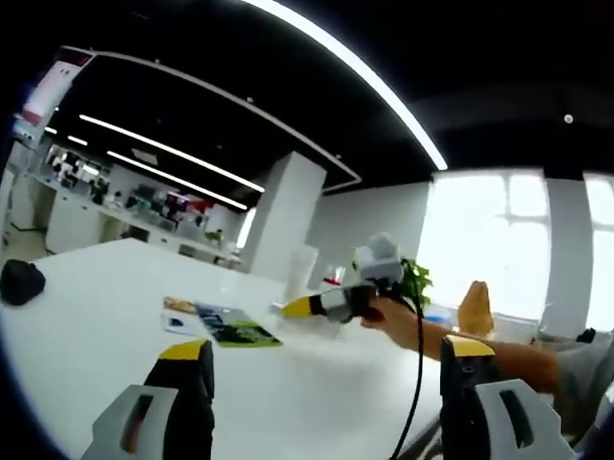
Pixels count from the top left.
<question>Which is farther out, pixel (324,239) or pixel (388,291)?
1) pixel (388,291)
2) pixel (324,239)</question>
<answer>2) pixel (324,239)</answer>
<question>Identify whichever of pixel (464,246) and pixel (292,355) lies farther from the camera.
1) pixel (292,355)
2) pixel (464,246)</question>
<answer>2) pixel (464,246)</answer>
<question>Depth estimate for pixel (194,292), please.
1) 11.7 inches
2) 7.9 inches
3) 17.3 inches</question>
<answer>3) 17.3 inches</answer>
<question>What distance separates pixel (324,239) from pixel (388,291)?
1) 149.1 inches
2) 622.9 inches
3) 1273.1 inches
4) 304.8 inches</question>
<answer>1) 149.1 inches</answer>
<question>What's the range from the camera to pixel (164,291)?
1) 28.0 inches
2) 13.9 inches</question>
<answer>2) 13.9 inches</answer>
